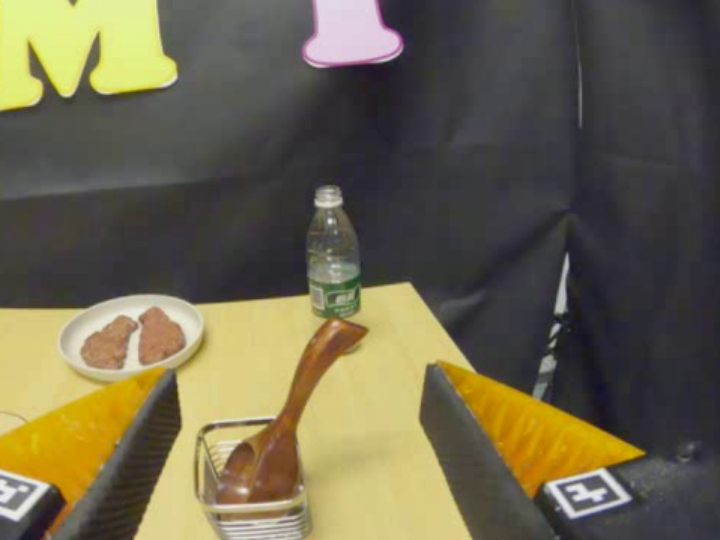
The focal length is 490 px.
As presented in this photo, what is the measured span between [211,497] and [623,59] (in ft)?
2.877

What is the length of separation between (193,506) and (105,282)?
0.538 meters

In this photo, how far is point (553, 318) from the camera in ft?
3.422

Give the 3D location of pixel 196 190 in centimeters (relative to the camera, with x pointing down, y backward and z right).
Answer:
(-14.1, -73.1, -26.2)

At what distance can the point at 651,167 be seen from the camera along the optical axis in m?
0.688

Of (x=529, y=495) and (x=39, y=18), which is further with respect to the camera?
(x=39, y=18)

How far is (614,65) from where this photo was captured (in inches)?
27.06

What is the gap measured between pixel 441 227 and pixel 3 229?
2.617 ft

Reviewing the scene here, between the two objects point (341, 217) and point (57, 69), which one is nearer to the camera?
point (341, 217)

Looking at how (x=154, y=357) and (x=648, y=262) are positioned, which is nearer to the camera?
(x=154, y=357)

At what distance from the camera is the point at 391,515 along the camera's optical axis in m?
0.351

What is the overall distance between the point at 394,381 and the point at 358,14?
607 mm

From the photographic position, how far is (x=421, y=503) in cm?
36.2

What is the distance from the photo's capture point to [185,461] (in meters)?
0.414

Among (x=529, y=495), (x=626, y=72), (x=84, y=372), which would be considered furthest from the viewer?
(x=626, y=72)

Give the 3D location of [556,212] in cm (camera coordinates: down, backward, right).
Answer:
(-11.5, -91.3, 40.1)

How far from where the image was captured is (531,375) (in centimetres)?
109.8

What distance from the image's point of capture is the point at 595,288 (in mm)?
883

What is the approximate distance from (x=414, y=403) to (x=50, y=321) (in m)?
0.550

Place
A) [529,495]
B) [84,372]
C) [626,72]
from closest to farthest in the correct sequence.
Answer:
[529,495]
[84,372]
[626,72]

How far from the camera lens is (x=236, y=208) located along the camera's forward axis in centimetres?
76.2

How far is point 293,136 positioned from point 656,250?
0.658 metres

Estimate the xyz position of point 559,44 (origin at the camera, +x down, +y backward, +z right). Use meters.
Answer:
(-0.449, -0.751, 0.392)
